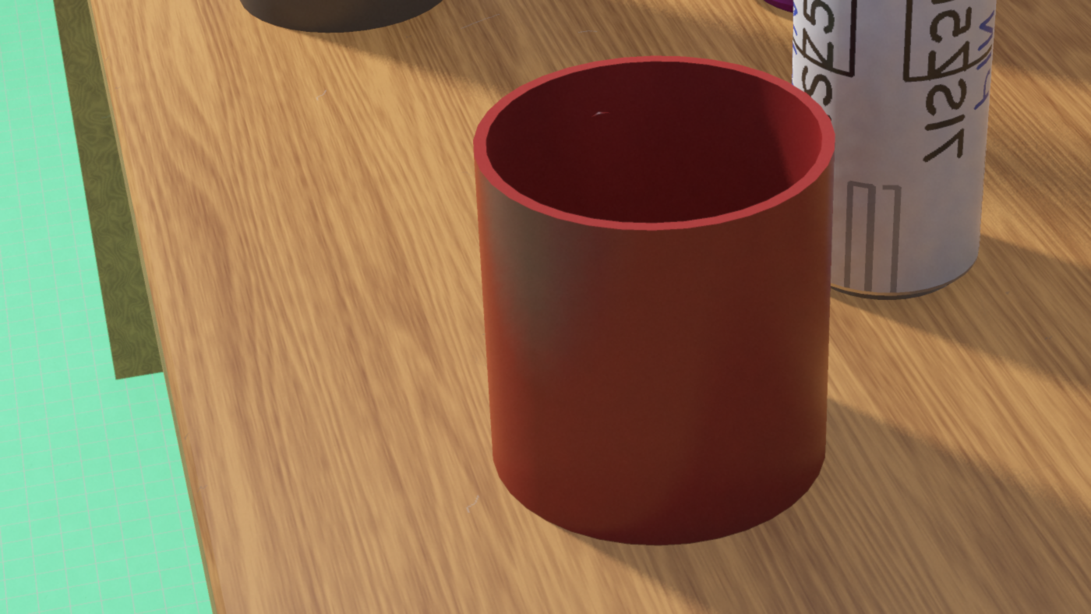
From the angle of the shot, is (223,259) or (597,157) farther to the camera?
(223,259)

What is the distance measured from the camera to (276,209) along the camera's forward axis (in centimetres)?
71.3

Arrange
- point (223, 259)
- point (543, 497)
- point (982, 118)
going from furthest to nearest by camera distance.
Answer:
1. point (223, 259)
2. point (982, 118)
3. point (543, 497)

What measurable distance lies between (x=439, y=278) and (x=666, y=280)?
157 millimetres

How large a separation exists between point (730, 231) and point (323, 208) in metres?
0.215

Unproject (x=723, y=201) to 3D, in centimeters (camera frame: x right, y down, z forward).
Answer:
(4.5, -2.7, 60.8)

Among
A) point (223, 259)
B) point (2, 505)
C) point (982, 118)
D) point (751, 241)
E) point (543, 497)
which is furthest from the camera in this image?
point (2, 505)

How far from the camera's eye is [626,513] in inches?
22.29

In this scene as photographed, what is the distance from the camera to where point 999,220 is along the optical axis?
0.691m

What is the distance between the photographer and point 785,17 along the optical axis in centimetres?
80.9

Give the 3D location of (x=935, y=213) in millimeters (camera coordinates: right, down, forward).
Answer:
(105, -25, 640)

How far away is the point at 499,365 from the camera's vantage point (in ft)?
1.875

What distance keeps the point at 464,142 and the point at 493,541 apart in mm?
200

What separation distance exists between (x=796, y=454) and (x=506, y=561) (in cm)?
7.4

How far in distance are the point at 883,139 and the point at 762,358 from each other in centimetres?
10.2

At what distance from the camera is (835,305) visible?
25.84 inches

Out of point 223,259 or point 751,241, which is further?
point 223,259

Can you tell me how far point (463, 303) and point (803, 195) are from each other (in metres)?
0.153

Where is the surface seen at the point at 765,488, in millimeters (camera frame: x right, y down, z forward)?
(53, 43, 571)

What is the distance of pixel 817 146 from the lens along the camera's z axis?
56.6 cm

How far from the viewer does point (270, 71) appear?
2.591 feet

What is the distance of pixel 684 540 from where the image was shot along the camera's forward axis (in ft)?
1.869

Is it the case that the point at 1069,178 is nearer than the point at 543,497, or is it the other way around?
the point at 543,497
